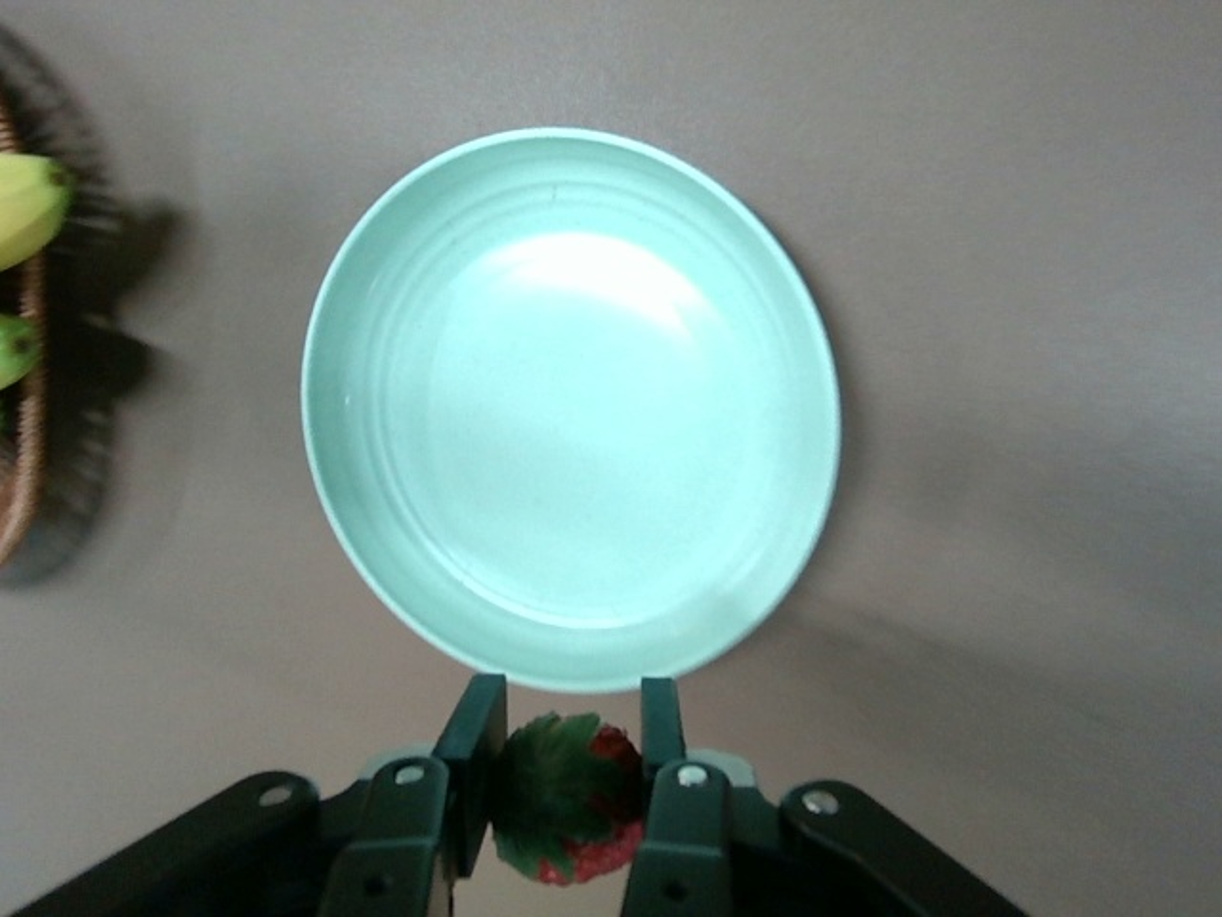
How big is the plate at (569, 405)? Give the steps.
Physical size ≈ 19.6 cm
Edges: (570, 130), (570, 690)
Apparent size = 690 − 130 = 560 px
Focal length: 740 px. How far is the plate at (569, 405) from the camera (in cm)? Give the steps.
Distance = focal length × physical size / apparent size = 740 × 19.6 / 560 = 25.9 cm
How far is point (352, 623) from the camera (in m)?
0.333
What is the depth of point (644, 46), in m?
0.249
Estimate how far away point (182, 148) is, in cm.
30.5
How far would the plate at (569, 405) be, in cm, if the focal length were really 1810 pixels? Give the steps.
Distance = focal length × physical size / apparent size = 1810 × 19.6 / 560 = 63.4 cm
